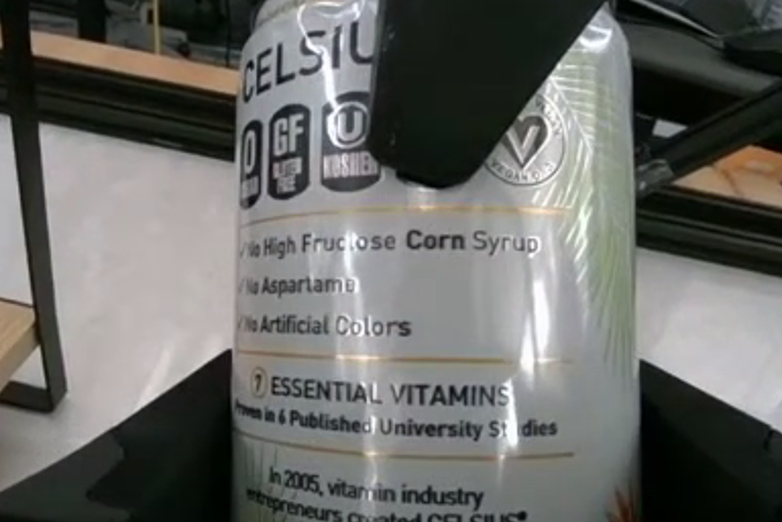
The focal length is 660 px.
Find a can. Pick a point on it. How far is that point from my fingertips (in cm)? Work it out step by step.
Where the fingertips would meet: at (405, 376), depth ~ 11.0 cm
Can: at (434, 406), depth ~ 7.0 cm
Ahead = object depth - fingertip depth = 7.0 - 11.0 = -4.0 cm
Right of the fingertips ~ -0.1 cm
Down from the fingertips ~ -0.4 cm
Straight-line distance = sqrt(ahead**2 + right**2 + down**2) = sqrt((-4.0)**2 + (-0.1)**2 + (-0.4)**2) = 4.0 cm
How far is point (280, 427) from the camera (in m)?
0.076
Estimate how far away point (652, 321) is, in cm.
35.0
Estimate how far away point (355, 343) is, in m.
0.072
